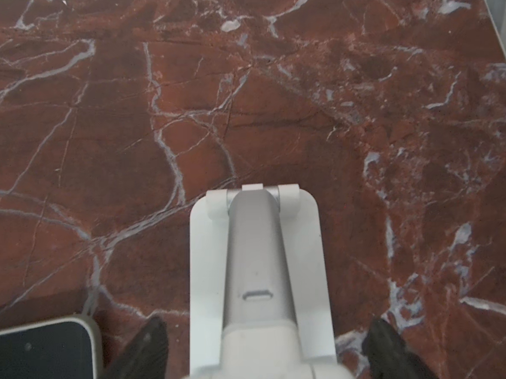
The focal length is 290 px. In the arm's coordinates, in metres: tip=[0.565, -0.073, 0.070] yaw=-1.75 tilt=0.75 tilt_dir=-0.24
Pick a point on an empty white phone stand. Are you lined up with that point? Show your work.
Empty white phone stand: pixel (259, 262)
Spot straight below the gripper: (259, 331)
Gap right in the picture ≈ 0.000 m
Gap up in the picture ≈ 0.020 m
Picture right, in the arm's axes = (cos(yaw), sin(yaw)) = (cos(-1.75), sin(-1.75)) = (-0.178, -0.984)
Picture up, in the arm's axes = (-sin(yaw), cos(yaw)) = (0.984, -0.178)
Move = gap right × picture right + gap up × picture up = 0.000 × (-0.178, -0.984) + 0.020 × (0.984, -0.178) = (0.020, -0.004) m
Target = tip + move = (0.565, -0.073) + (0.020, -0.004) = (0.585, -0.077) m
Length of the move = √(0.020² + (-0.004)²) = 0.02040 m
Lined up (within 0.02 m)? 0.02040 ≥ 0.02, so no
